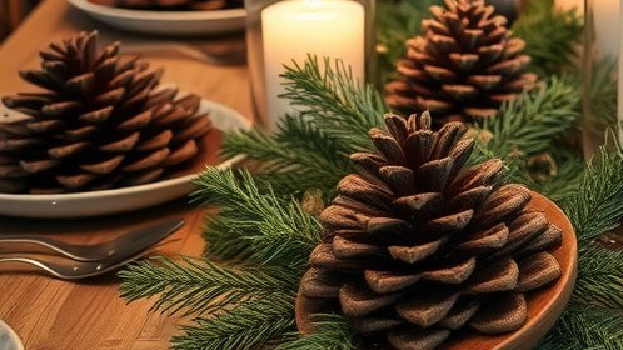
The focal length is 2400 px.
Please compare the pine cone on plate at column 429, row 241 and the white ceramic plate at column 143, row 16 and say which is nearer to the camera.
Looking at the pine cone on plate at column 429, row 241 and the white ceramic plate at column 143, row 16, what sits nearer the lens is the pine cone on plate.
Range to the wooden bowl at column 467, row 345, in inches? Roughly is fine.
The wooden bowl at column 467, row 345 lies at roughly 54 inches from the camera.
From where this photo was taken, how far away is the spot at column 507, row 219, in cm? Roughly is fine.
Looking through the camera, the spot at column 507, row 219 is about 141 centimetres away.
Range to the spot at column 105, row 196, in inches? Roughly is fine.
The spot at column 105, row 196 appears at a camera distance of 66 inches.
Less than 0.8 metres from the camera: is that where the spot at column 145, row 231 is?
No.
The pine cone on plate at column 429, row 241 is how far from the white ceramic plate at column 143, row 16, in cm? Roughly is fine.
Measured point to point, the white ceramic plate at column 143, row 16 and the pine cone on plate at column 429, row 241 are 75 centimetres apart.
